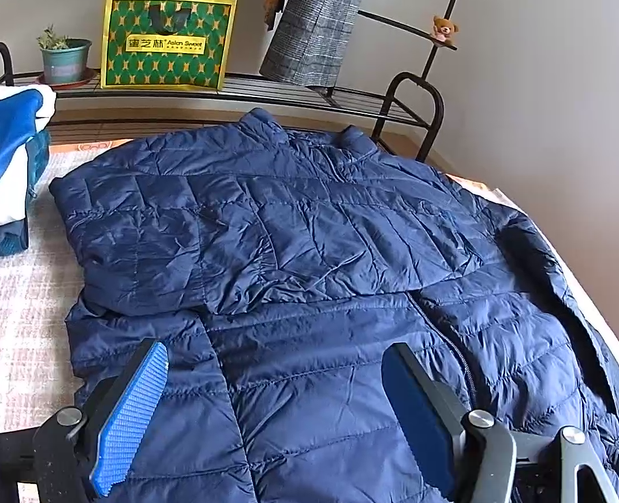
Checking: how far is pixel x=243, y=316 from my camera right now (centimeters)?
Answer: 26.6 centimeters.
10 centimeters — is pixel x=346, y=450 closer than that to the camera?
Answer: No.
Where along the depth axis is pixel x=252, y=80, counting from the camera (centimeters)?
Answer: 107.4 centimeters.
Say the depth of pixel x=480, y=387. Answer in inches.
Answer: Depth: 10.8 inches.
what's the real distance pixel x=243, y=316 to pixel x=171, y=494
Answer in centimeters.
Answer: About 14.3 centimeters.
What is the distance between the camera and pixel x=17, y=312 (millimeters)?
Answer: It's 221 millimeters away.
